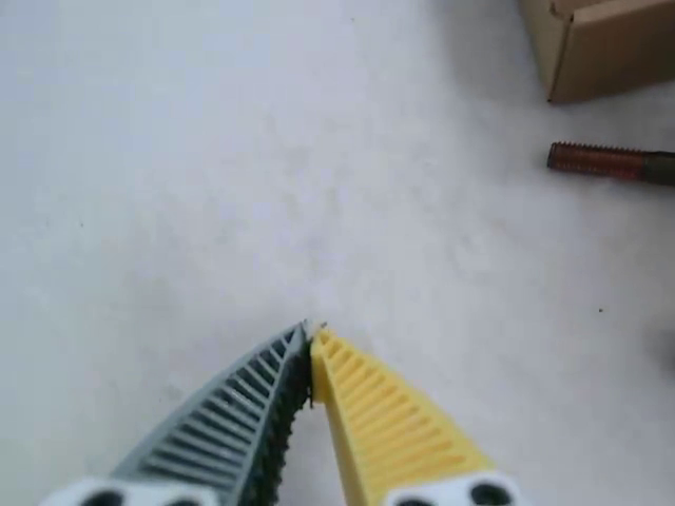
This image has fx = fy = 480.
nearer of pixel (558, 275) and pixel (384, 182): pixel (558, 275)
shallower of pixel (207, 136) and pixel (540, 245): pixel (540, 245)
pixel (269, 444) z-depth (mm): 90
